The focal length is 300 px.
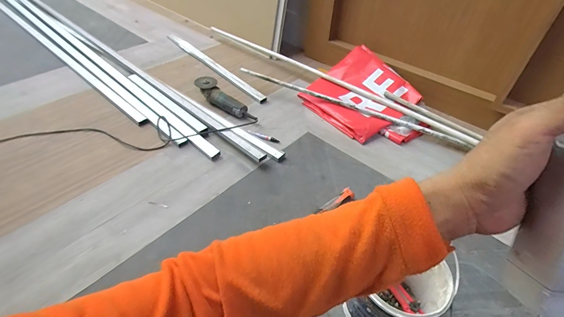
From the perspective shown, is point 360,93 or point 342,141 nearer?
point 342,141

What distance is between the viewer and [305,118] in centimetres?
126.4

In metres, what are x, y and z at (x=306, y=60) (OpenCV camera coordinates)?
(0.136, -0.534, 1.626)

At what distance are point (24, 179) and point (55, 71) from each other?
0.742 meters

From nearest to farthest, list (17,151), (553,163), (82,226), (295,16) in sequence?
(553,163) < (82,226) < (17,151) < (295,16)

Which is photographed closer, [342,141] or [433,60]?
[342,141]

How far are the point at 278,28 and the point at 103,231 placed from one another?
128.5 cm

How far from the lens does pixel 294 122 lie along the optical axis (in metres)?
1.235

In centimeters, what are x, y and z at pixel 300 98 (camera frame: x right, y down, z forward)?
(8.4, -27.4, 135.6)

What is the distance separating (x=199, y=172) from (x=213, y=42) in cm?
108.1

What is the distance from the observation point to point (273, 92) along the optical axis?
1.361 m

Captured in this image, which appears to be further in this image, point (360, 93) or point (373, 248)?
point (360, 93)

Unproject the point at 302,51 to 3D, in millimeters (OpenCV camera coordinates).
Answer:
(115, -595, 1647)

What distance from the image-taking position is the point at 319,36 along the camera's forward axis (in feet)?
5.134

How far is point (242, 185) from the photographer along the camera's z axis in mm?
961

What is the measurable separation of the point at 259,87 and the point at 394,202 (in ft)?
3.928

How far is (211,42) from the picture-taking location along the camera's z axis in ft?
5.868

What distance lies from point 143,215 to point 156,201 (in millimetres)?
53

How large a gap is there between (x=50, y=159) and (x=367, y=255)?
1.206m

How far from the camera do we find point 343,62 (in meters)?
1.412

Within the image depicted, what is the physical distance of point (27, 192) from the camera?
89.3 centimetres

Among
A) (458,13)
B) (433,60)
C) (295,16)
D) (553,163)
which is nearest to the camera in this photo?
(553,163)

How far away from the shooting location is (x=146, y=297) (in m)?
0.225
